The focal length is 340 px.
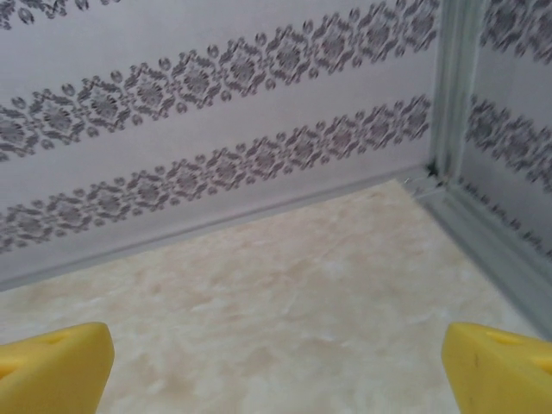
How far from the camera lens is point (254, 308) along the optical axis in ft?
1.244

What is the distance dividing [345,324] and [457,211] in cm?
24.9

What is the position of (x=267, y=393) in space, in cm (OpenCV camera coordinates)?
(-0.8, 16.5, 30.3)

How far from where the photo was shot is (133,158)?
46.1cm

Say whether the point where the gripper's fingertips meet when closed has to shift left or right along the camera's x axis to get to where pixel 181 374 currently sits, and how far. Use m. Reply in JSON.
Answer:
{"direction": "left", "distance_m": 0.094}

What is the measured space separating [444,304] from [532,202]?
0.579 ft

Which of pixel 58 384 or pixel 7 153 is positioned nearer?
pixel 58 384

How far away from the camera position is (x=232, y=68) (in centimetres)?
42.2

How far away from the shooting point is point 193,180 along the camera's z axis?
1.636 ft

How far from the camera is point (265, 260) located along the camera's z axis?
431 millimetres

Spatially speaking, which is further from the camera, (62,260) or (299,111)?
(62,260)

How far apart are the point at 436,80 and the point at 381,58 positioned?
9.8 centimetres

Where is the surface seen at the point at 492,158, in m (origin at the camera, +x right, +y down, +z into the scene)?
(0.285, -0.069, 0.443)

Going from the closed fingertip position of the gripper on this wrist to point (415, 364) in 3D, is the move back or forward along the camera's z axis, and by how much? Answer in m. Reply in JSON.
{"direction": "forward", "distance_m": 0.208}

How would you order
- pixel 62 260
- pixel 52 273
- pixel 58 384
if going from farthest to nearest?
1. pixel 62 260
2. pixel 52 273
3. pixel 58 384

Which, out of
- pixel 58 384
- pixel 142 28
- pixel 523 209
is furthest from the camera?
pixel 523 209

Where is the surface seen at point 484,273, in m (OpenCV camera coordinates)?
(0.235, 0.071, 0.380)

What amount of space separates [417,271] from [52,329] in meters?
0.429

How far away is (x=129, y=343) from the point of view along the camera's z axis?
37.3cm

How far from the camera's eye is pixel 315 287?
0.385 metres

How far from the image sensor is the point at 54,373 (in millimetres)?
71

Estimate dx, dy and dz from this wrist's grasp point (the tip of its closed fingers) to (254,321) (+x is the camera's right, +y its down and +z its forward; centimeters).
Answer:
(-2.4, 8.4, 27.1)

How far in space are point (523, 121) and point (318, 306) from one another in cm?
31.5

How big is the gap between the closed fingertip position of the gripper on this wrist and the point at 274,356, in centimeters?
25.9

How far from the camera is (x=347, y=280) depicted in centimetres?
38.5

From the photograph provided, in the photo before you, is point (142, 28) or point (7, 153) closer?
point (142, 28)

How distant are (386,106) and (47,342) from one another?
0.504m
